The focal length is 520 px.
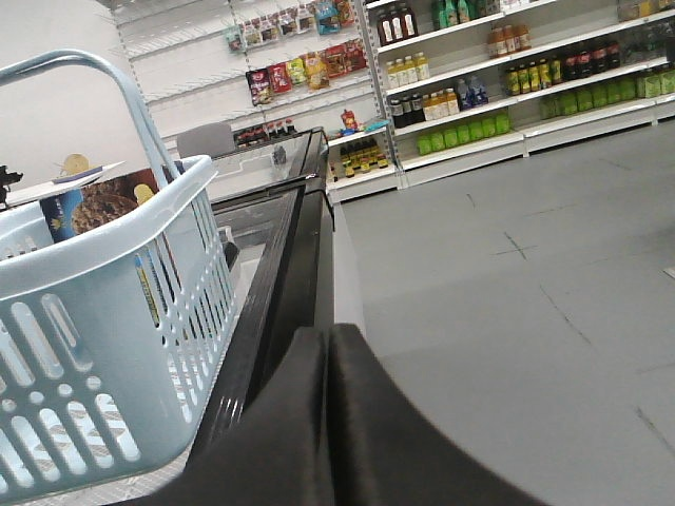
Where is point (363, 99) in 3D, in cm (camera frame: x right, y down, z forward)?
(29.9, -102.0, 408.3)

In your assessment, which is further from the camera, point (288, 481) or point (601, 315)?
point (601, 315)

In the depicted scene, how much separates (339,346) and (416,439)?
33 millimetres

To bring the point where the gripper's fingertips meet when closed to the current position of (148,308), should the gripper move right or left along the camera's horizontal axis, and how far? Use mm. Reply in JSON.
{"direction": "left", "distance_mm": 103}

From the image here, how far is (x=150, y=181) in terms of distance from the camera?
1.501 feet

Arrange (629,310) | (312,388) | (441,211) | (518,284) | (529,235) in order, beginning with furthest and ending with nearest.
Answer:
1. (441,211)
2. (529,235)
3. (518,284)
4. (629,310)
5. (312,388)

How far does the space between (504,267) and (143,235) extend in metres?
2.172

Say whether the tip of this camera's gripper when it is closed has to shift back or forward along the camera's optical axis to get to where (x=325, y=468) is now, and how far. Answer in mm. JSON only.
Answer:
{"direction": "back", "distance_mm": 20}

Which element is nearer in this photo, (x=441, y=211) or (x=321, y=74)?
(x=441, y=211)

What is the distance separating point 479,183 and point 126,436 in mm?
3409

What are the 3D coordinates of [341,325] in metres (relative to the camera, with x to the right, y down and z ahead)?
(0.004, 0.021, 0.114)

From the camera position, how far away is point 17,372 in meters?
0.285

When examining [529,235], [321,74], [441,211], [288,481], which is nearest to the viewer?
[288,481]

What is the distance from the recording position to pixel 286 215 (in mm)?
870

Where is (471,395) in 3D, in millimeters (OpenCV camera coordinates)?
(437, 495, 1561)

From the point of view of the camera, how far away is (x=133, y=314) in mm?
287

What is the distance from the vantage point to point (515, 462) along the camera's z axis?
1295 millimetres

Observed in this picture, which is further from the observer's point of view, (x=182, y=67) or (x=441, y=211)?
(x=182, y=67)

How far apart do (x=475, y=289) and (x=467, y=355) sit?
1.556ft

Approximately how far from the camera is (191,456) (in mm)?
363

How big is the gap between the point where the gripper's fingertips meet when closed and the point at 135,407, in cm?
21.6

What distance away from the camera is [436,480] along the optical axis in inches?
2.46

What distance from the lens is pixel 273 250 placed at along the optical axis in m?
0.741

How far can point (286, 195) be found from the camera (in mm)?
973

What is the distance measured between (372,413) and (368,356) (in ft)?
0.065

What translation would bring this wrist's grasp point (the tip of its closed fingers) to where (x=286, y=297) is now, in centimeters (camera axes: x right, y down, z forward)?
(-4.4, 4.8, 47.5)

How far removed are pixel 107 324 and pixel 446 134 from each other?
12.744 feet
